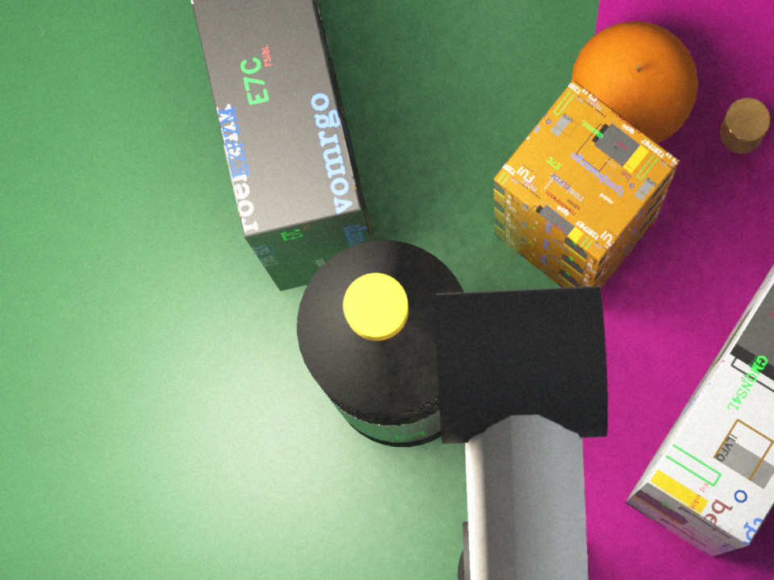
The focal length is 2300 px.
Can you tell me which is farther away, the cylinder at (745, 126) or the bottle at (377, 338)? Tell me briefly.
the cylinder
Estimate the camera's range to the box at (283, 133). In feet, please. Answer in a sentence.
The box at (283, 133) sits about 4 feet away.
Check whether the distance from the camera to the spot at (693, 537) exceeds 2.2 feet.
yes
Is the distance from the camera to the spot at (584, 376) greater than the distance to the spot at (106, 524)?
no
What's the depth of the spot at (472, 23) in this frame, in feet? Tell me briefly.
Maybe 5 feet.
Quick one: depth of the spot at (725, 47), in feet? Answer in a sentence.
I'd say 5 feet.
